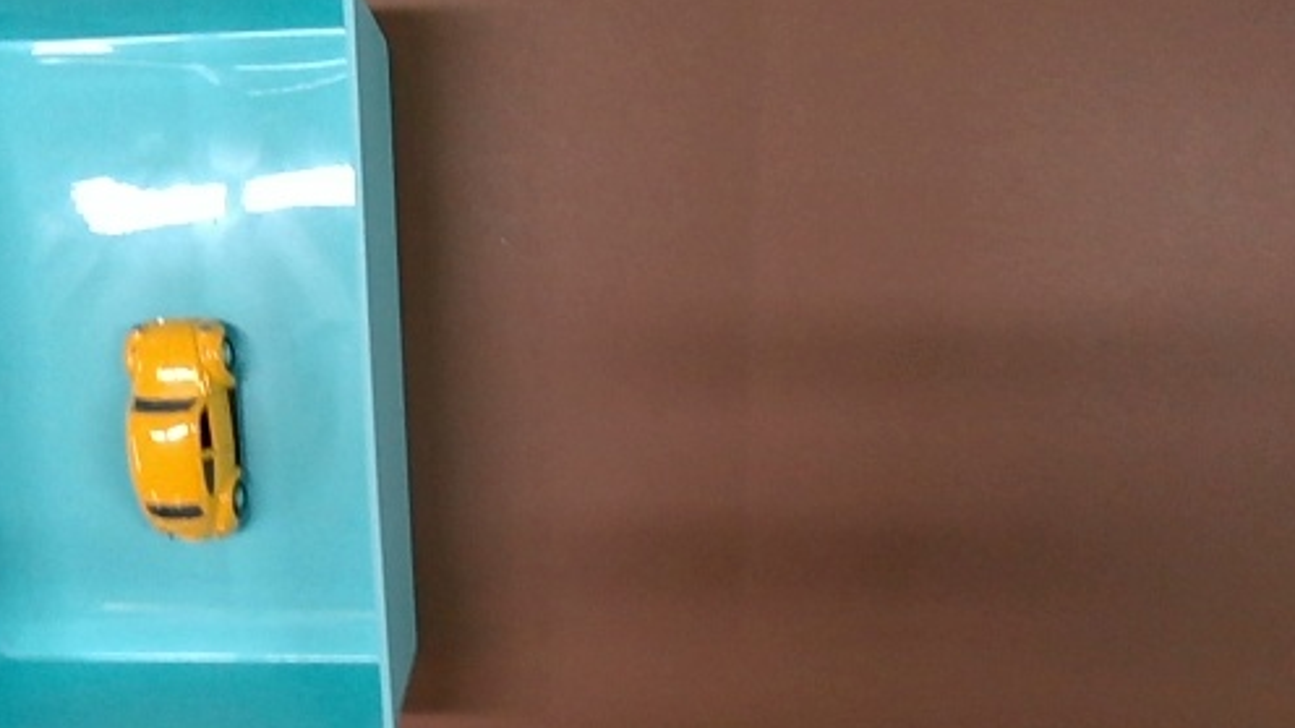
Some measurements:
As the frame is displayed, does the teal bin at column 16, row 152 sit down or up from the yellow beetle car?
up
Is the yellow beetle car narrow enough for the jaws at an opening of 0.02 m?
nope
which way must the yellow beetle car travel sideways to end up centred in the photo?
right
